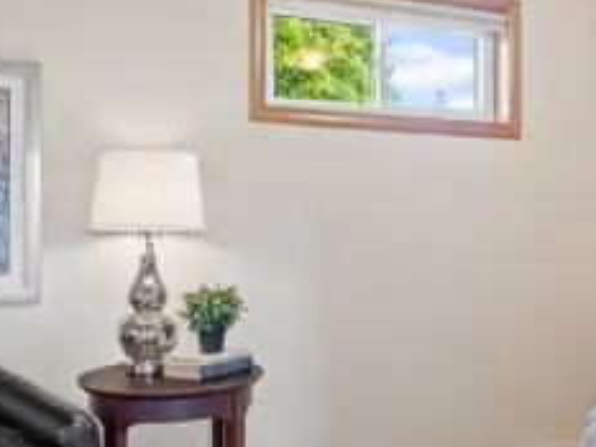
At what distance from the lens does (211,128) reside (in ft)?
9.75

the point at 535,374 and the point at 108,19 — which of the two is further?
the point at 535,374

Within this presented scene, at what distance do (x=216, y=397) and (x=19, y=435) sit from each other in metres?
0.57

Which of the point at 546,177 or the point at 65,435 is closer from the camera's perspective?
the point at 65,435

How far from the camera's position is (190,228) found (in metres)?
2.55

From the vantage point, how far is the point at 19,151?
9.05 ft

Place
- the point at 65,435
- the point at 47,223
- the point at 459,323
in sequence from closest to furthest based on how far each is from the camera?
the point at 65,435 → the point at 47,223 → the point at 459,323

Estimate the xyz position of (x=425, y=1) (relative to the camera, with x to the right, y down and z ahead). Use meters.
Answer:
(0.58, -0.99, 3.27)

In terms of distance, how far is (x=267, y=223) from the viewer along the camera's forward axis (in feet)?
9.94

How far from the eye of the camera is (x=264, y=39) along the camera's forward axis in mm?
3087

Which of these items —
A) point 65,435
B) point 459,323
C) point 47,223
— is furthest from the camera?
point 459,323

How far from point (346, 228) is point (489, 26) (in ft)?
3.97

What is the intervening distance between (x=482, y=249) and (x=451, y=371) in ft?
1.89

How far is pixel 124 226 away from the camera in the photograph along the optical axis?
249 cm

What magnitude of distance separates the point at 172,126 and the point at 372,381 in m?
1.33

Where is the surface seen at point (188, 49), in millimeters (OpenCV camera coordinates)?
(-405, -669, 2956)

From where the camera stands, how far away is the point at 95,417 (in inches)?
96.4

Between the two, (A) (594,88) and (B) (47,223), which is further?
(A) (594,88)

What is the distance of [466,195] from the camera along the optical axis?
3.31m

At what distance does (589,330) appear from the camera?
3.52 meters

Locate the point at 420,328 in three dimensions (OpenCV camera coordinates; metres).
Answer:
(0.56, 0.47, 3.23)

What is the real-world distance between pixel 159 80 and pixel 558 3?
1929mm

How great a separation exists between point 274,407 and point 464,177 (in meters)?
1.30
